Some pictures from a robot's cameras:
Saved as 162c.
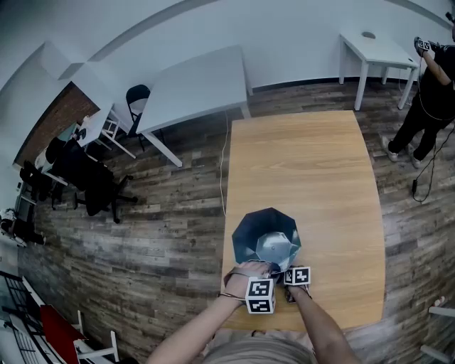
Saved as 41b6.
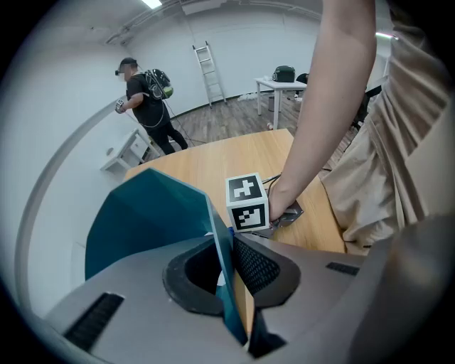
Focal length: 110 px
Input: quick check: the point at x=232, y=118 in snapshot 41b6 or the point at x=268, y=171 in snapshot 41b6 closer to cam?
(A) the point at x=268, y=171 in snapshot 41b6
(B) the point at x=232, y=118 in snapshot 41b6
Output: (A) the point at x=268, y=171 in snapshot 41b6
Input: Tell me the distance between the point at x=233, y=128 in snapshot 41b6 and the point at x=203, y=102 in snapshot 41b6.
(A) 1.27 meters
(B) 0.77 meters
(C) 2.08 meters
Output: (C) 2.08 meters
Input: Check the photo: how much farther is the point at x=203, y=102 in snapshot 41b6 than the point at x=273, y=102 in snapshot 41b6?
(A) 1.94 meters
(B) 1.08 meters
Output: (B) 1.08 meters
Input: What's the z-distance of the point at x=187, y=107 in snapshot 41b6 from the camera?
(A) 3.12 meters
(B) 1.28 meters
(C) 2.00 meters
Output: (A) 3.12 meters
